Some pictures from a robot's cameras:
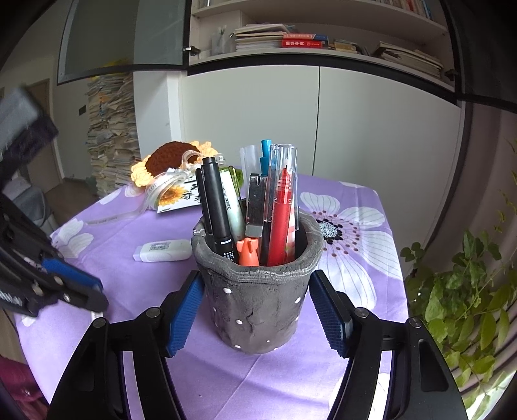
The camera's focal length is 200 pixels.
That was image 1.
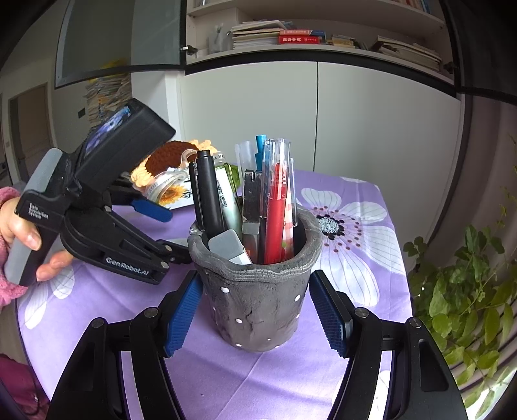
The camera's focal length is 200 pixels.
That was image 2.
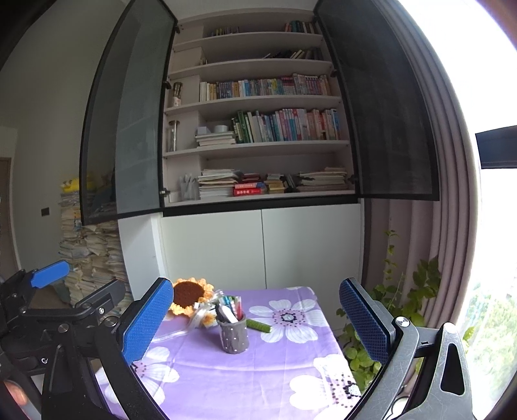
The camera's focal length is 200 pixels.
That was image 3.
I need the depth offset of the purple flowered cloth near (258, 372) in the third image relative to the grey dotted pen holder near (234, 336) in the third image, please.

-0.057 meters

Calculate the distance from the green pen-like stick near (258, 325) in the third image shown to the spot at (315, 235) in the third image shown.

0.574 meters

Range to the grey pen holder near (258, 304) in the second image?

0.089 meters

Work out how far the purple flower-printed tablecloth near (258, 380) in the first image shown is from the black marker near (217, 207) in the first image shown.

0.126 meters

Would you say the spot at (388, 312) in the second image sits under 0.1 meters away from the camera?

no

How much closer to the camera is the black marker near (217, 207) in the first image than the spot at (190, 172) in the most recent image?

0.900 meters

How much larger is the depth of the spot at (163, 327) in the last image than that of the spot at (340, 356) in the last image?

0.153 meters

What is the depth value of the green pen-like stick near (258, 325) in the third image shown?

0.505 meters

